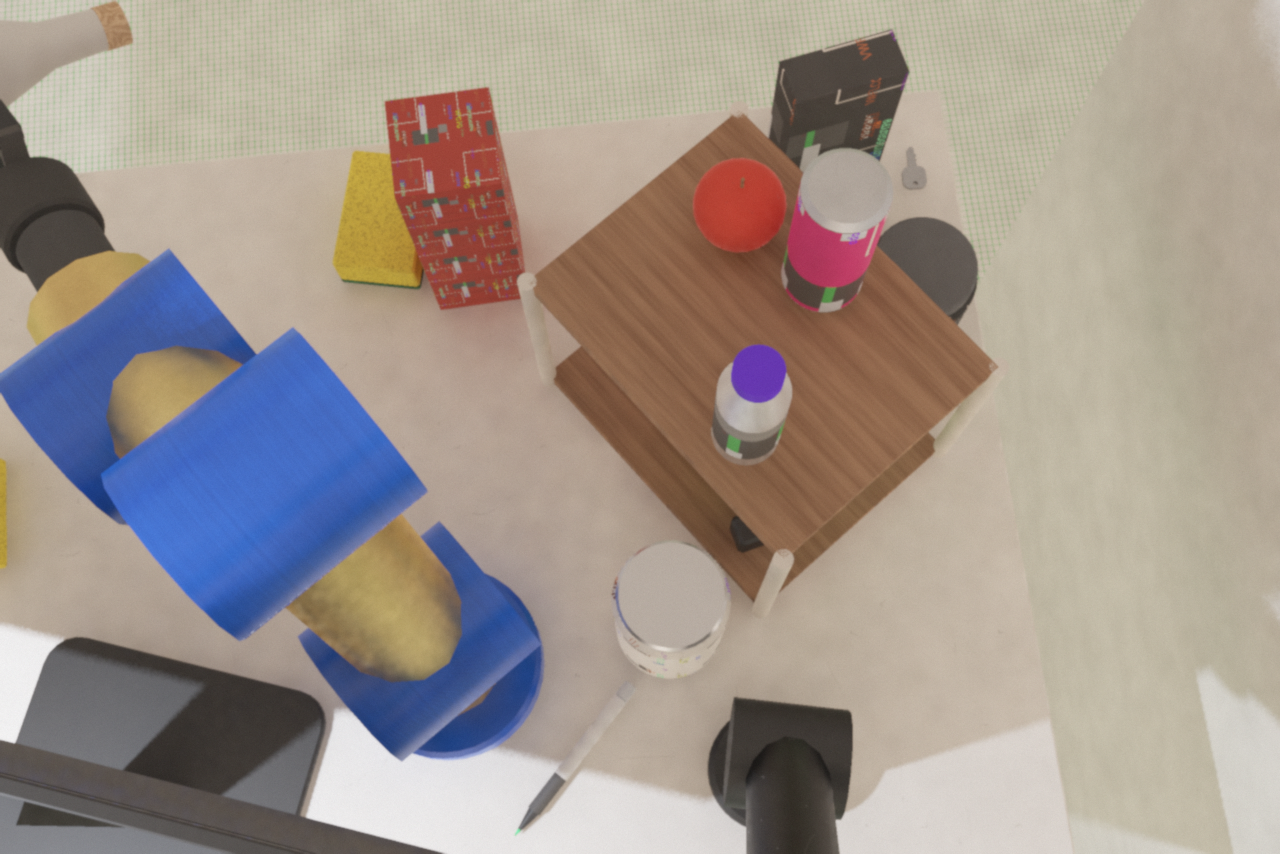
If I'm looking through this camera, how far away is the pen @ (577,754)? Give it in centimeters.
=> approximately 104.0 cm
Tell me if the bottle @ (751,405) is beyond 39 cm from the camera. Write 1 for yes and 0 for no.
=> 1
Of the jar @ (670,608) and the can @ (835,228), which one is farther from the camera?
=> the jar
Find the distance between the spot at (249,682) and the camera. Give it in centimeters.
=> approximately 105.8 cm
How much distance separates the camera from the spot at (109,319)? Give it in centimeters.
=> approximately 75.7 cm
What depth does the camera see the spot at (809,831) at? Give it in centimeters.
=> approximately 75.9 cm
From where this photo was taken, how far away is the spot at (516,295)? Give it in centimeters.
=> approximately 114.2 cm
